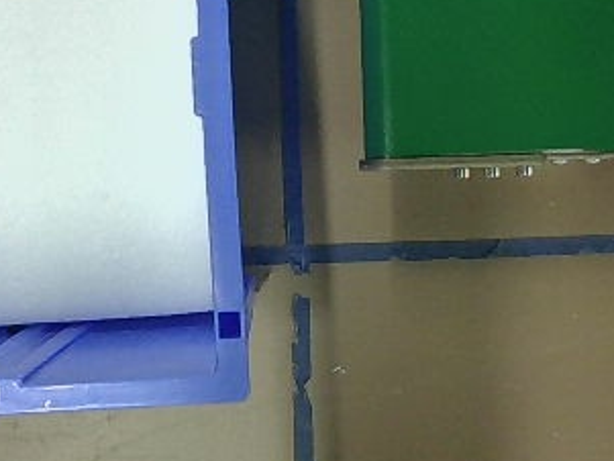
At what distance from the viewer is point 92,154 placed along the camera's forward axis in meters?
0.449

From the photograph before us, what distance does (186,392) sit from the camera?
1.172 feet

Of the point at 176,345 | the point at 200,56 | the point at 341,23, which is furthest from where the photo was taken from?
the point at 341,23

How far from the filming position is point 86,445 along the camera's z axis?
1.624ft

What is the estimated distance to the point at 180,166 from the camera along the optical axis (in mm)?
449

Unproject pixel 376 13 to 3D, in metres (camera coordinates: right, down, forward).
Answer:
(0.031, -0.097, 0.420)

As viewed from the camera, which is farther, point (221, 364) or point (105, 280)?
point (105, 280)

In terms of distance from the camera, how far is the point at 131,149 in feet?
1.473

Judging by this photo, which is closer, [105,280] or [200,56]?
[200,56]

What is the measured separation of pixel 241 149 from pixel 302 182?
3.6cm

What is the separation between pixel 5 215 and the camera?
0.449 meters

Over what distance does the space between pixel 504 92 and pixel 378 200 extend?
0.098 m

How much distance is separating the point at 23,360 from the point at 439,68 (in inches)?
8.63

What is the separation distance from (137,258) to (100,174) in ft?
0.144

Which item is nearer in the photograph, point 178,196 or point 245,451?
point 178,196

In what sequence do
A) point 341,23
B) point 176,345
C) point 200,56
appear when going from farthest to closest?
point 341,23 → point 176,345 → point 200,56

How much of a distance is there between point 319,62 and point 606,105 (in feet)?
0.479

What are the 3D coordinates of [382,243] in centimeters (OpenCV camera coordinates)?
(3.9, 0.7, 49.3)

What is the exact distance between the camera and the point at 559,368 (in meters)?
0.498

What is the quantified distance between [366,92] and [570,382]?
0.193 metres

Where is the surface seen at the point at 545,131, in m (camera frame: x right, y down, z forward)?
(0.106, -0.044, 0.422)

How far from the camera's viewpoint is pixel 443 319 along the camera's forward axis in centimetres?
49.5

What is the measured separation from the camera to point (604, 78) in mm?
422
